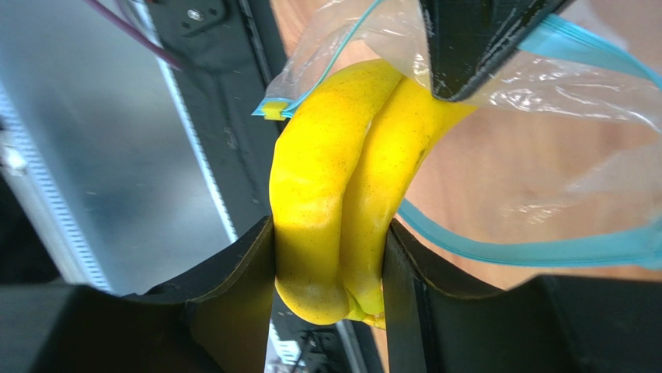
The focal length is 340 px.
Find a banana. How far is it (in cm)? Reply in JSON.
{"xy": [414, 120], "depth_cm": 13.2}
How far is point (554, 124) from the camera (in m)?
0.288
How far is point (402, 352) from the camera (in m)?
0.094
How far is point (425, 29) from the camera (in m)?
0.121
